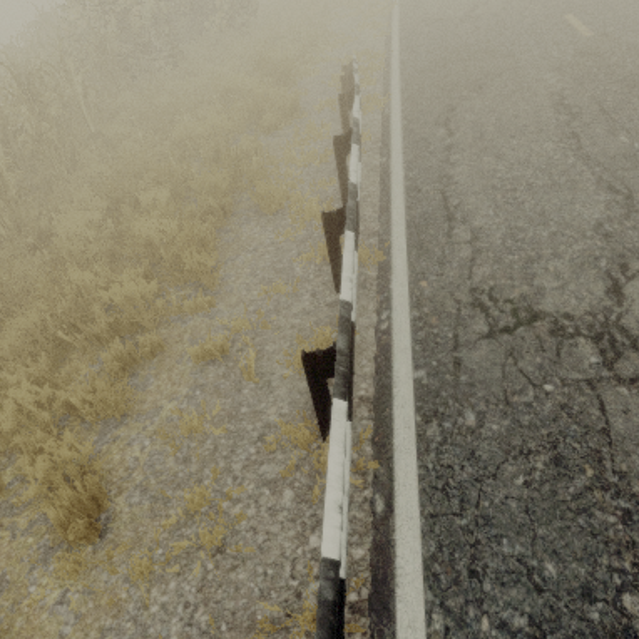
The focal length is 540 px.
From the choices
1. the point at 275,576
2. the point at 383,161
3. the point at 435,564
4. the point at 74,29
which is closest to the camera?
the point at 435,564

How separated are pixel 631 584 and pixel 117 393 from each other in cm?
416

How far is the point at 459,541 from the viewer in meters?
3.28

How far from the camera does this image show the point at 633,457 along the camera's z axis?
3468 mm

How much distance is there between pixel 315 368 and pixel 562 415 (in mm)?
1829

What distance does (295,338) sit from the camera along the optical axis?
17.8 feet

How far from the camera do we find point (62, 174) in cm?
1012

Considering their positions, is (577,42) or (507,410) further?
(577,42)

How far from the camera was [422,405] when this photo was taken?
4.22 metres

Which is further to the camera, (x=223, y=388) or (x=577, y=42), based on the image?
(x=577, y=42)

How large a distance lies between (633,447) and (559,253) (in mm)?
2387

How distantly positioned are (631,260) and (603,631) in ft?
11.4

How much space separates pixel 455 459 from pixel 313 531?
113 cm

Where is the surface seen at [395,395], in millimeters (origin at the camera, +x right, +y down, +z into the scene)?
(629, 640, 4375)

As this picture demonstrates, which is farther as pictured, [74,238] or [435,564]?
[74,238]

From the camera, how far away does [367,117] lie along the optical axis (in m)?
9.94

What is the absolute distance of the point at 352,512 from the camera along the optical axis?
146 inches

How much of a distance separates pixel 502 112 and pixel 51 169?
785cm

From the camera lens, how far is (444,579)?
312cm

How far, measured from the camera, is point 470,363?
4452 millimetres

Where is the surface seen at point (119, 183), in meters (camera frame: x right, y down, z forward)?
(-3.46, -2.32, 9.46)

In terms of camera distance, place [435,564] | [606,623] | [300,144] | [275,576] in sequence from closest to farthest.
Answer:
[606,623], [435,564], [275,576], [300,144]

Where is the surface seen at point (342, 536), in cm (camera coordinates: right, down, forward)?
(12, 116, 277)
